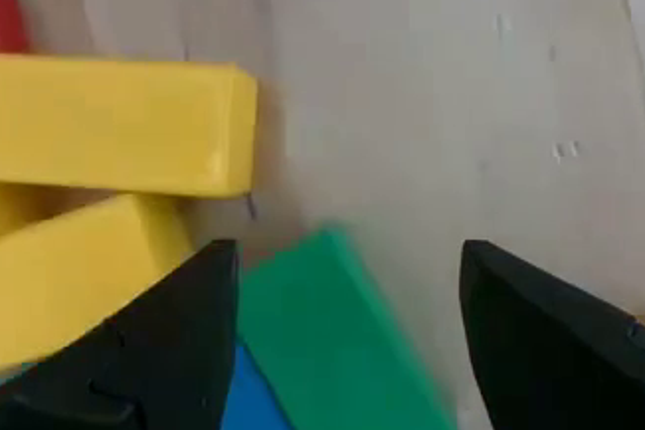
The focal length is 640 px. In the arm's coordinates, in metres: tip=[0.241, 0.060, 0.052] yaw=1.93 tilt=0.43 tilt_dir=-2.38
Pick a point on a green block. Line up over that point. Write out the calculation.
Green block: pixel (321, 333)
Spot straight below the gripper: (386, 247)
Gap right in the picture ≈ -0.013 m
Gap up in the picture ≈ -0.018 m
Picture right, in the arm's axes = (cos(yaw), sin(yaw)) = (cos(1.93), sin(1.93)) = (-0.352, 0.936)
Picture up, in the arm's axes = (-sin(yaw), cos(yaw)) = (-0.936, -0.352)
Move = gap right × picture right + gap up × picture up = -0.013 × (-0.352, 0.936) + (-0.018) × (-0.936, -0.352) = (0.021, -0.006) m
New position = tip + move = (0.241, 0.060) + (0.021, -0.006) = (0.262, 0.054) m
Distance to move = √(0.021² + (-0.006)²) = 0.022 m
Already lined up (within 0.02 m)? 0.022 ≥ 0.02, so no
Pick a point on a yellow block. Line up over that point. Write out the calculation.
Yellow block: pixel (123, 125)
Spot straight below the gripper: (386, 247)
Gap right in the picture ≈ -0.057 m
Gap up in the picture ≈ 0.029 m
Picture right, in the arm's axes = (cos(yaw), sin(yaw)) = (cos(1.93), sin(1.93)) = (-0.352, 0.936)
Picture up, in the arm's axes = (-sin(yaw), cos(yaw)) = (-0.936, -0.352)
Move = gap right × picture right + gap up × picture up = -0.057 × (-0.352, 0.936) + 0.029 × (-0.936, -0.352) = (-0.007, -0.064) m
New position = tip + move = (0.241, 0.060) + (-0.007, -0.064) = (0.234, -0.004) m
Distance to move = √((-0.007)² + (-0.064)²) = 0.064 m
Already lined up (within 0.02 m)? 0.064 ≥ 0.02, so no
